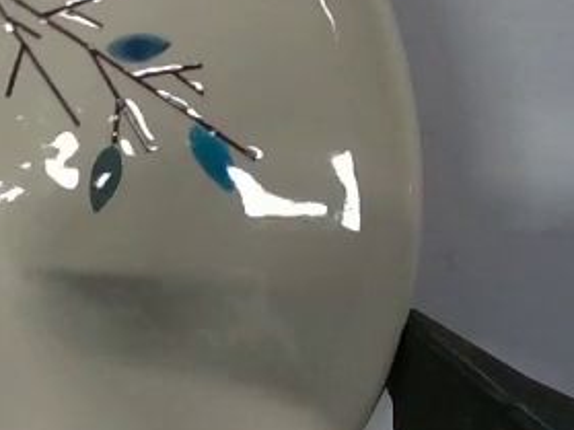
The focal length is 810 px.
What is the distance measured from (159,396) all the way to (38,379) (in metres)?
0.029

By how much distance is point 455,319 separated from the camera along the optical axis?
0.506ft

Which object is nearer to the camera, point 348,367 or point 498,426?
point 498,426

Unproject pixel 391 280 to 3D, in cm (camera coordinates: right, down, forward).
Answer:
(1.8, 1.2, 14.5)

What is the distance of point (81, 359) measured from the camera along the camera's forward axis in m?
0.167

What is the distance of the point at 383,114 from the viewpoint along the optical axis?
13.7 cm

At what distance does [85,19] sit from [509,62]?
0.073 metres

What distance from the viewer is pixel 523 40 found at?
5.30 inches

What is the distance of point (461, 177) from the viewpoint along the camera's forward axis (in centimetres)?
14.5

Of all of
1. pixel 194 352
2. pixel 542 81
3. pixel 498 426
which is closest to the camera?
pixel 498 426

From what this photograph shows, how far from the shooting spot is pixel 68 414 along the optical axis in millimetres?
172

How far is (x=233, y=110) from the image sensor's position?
5.58 inches

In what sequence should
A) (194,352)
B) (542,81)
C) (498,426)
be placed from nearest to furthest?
1. (498,426)
2. (542,81)
3. (194,352)

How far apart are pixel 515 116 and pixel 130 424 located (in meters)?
0.098

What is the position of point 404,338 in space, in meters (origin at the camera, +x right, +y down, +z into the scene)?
(0.019, 0.021, 0.139)

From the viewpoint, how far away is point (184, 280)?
0.506 ft

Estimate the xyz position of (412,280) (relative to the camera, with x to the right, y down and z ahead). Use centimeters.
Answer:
(2.1, 1.1, 14.4)

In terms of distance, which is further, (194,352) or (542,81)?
(194,352)

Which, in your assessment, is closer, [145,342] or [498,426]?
[498,426]

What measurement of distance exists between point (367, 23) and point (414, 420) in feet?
0.210

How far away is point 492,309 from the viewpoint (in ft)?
0.499

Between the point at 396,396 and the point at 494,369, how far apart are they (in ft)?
0.108

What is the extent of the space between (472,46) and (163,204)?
6.0cm
